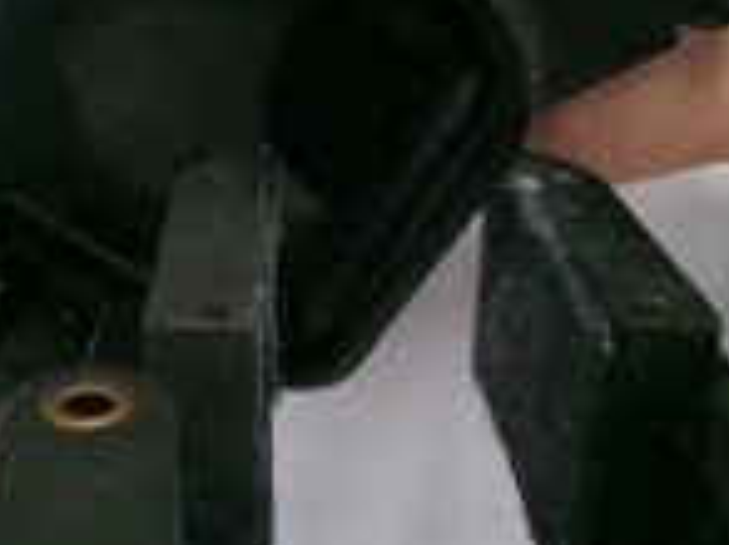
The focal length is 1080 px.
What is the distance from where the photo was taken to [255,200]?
0.095m

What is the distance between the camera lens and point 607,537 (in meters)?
0.083

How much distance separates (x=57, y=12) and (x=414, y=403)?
153 mm

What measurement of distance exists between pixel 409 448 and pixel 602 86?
0.104 meters

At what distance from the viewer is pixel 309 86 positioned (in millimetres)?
108

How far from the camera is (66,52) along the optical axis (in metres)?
0.118

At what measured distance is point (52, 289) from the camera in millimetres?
161

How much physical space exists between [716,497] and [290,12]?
0.212 ft

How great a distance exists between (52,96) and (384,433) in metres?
0.134

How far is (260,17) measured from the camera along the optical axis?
115mm

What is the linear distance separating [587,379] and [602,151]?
99 mm

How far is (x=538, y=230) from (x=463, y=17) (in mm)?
20

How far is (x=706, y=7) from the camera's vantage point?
14.9 centimetres

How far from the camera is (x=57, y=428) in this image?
6.8 centimetres

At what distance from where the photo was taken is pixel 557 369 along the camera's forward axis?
86 mm

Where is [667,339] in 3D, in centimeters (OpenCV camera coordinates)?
(2.1, 0.5, 7.7)

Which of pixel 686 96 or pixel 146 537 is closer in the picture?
pixel 146 537

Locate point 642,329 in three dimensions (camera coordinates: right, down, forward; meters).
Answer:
(0.019, 0.004, 0.077)

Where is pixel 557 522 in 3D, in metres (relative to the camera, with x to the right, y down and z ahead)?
(0.015, 0.019, 0.086)
